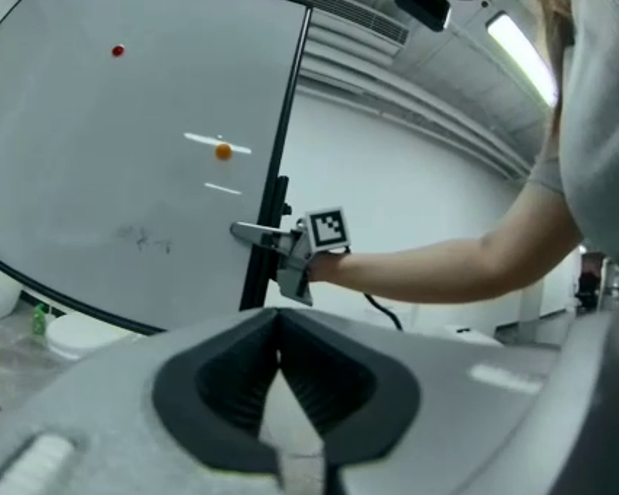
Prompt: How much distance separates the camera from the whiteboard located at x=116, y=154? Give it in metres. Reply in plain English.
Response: The whiteboard located at x=116, y=154 sits 0.28 m from the camera.

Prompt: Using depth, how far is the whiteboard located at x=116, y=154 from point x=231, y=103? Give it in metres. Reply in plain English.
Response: A straight line from the whiteboard located at x=116, y=154 to point x=231, y=103 would be 0.25 m long.

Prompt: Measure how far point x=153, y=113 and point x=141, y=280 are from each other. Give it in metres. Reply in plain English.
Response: The 3D distance between point x=153, y=113 and point x=141, y=280 comes to 0.32 m.

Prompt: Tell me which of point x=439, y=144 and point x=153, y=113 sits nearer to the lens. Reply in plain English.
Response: Between point x=439, y=144 and point x=153, y=113, the one more in the foreground is point x=153, y=113.

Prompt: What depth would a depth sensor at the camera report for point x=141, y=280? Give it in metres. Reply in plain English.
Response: In camera coordinates, point x=141, y=280 has a depth of 0.32 m.

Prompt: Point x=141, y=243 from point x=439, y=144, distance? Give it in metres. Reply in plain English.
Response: Point x=439, y=144 lies at a distance from point x=141, y=243 of about 2.83 m.

